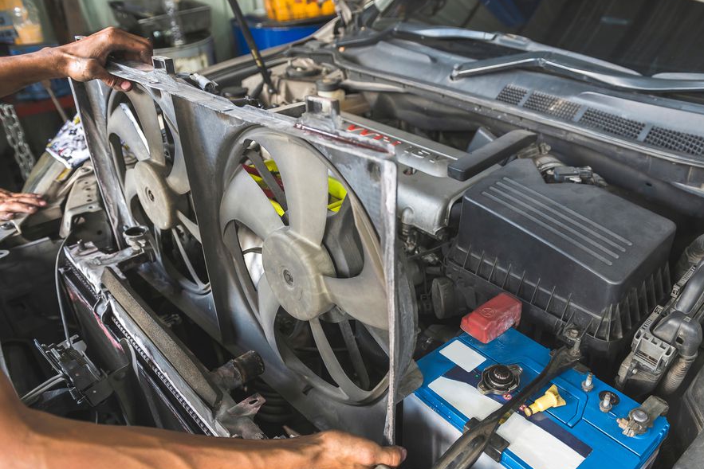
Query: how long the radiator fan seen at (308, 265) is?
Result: 12.0 in
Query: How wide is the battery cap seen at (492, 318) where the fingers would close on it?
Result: 1.5 in
